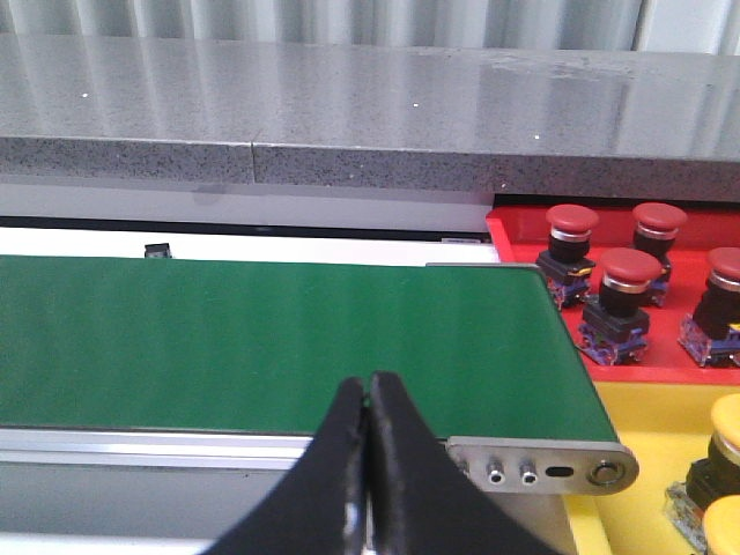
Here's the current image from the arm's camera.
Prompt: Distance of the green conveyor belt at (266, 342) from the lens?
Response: Around 301 mm

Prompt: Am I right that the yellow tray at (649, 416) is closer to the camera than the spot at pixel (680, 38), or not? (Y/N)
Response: Y

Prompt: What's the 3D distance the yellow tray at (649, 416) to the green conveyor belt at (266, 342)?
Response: Around 226 mm

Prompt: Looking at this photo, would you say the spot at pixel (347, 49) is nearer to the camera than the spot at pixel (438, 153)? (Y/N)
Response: N

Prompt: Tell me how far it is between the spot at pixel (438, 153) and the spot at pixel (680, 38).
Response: Around 803 mm

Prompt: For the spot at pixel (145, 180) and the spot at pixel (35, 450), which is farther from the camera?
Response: The spot at pixel (145, 180)

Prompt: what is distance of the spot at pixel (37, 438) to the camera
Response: Around 248 mm

